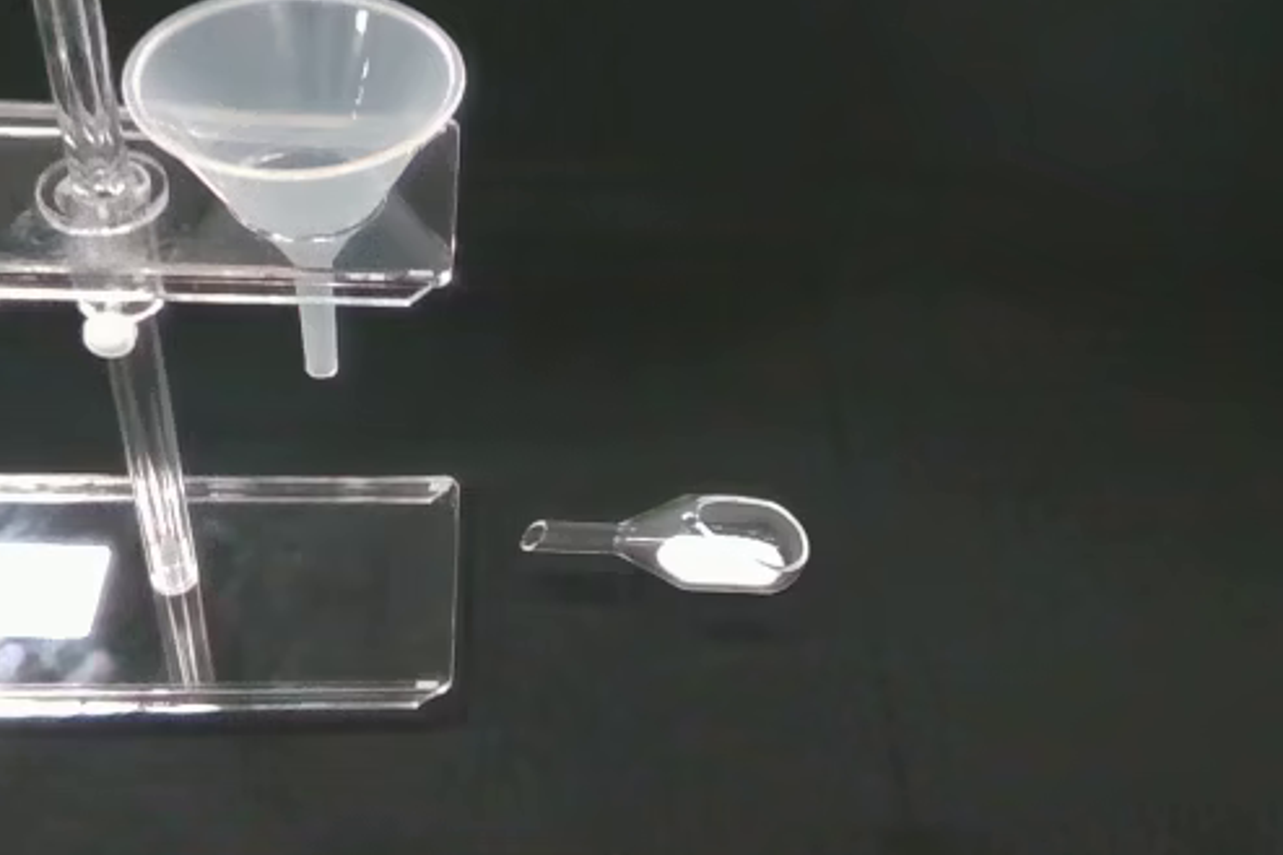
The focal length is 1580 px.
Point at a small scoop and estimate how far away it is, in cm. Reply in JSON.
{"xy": [718, 544], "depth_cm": 59.2}
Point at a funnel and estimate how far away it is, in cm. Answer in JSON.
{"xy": [297, 97], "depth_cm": 46.5}
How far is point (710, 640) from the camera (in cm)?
56.9
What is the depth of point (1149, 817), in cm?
53.3
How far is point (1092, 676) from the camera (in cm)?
57.4
